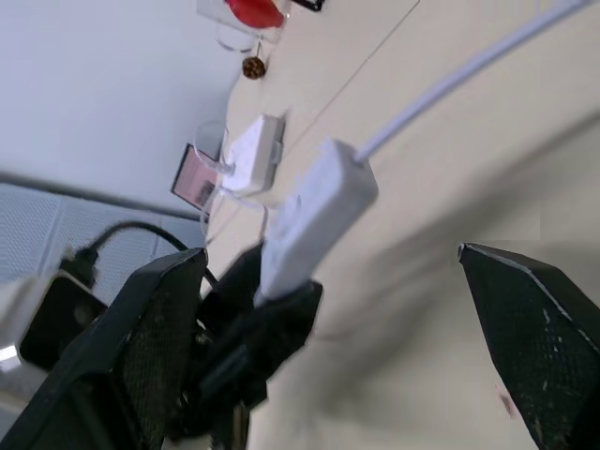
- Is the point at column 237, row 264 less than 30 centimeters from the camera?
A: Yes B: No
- A
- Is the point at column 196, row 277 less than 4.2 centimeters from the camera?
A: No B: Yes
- A
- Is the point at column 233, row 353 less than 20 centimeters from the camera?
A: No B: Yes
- B
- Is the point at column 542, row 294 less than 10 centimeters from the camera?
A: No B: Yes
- B
